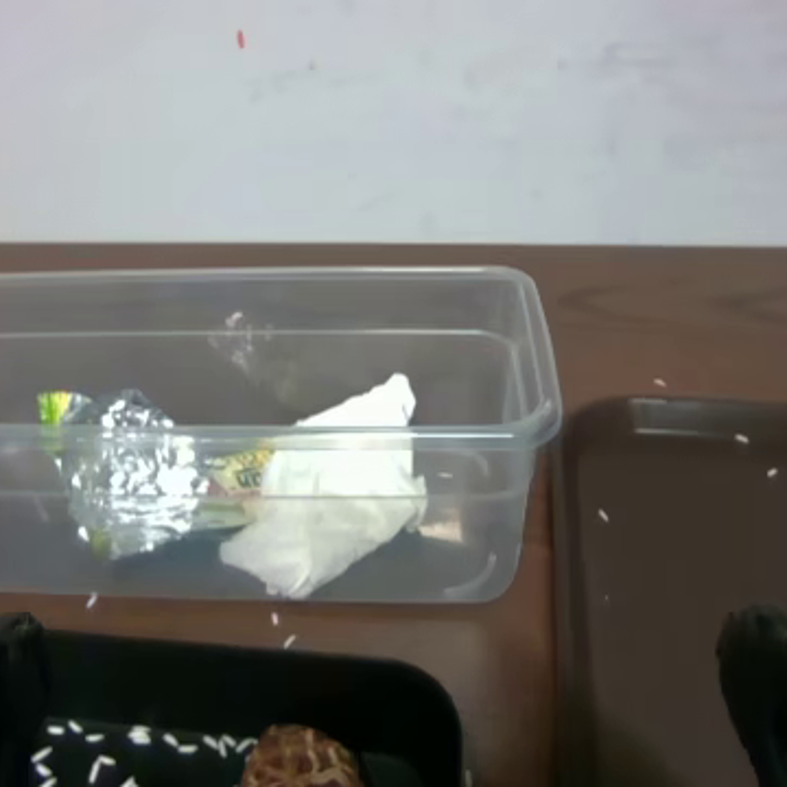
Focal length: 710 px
Is the wrapper @ (130, 473) at a distance of less than 8.4 centimetres from the tips of the gripper fingers?
1) No
2) Yes
Answer: 1)
